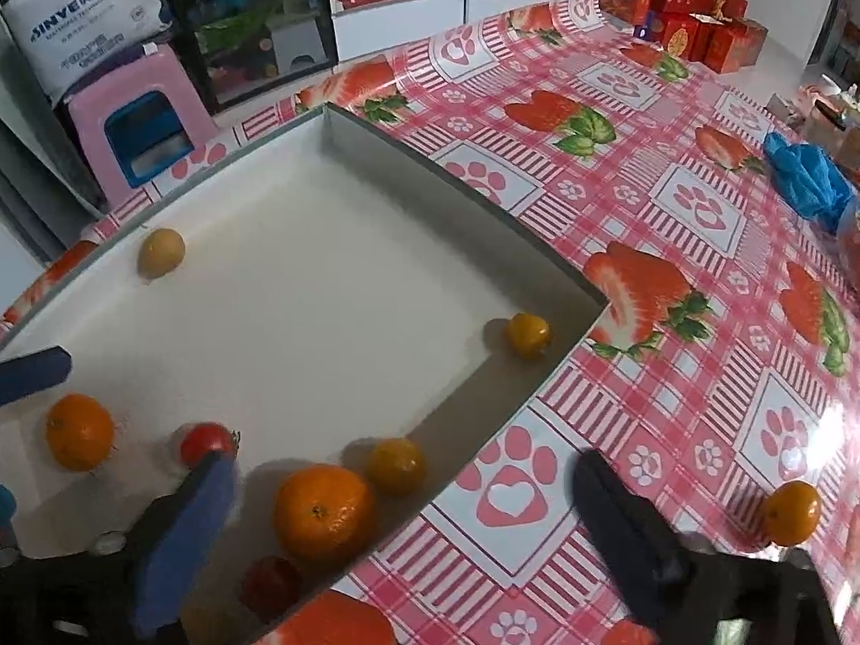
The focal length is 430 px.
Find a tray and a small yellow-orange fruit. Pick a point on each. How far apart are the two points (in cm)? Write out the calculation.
Tray: pixel (467, 208), depth ≈ 21.1 cm
Small yellow-orange fruit: pixel (396, 464), depth ≈ 15.6 cm
Gap across the image ≈ 12.0 cm
Depth gap = 21.1 - 15.6 = 5.5 cm
Total distance = √(gap across the image² + depth gap²) = √(12.0² + 5.5²) = 13.2 cm
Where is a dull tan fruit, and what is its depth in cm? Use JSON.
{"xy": [160, 251], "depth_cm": 21.1}
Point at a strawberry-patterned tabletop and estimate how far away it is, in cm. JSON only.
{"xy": [619, 153], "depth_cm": 27.4}
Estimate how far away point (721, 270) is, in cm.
22.1
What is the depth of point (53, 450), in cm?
14.8
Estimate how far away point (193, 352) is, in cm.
20.1
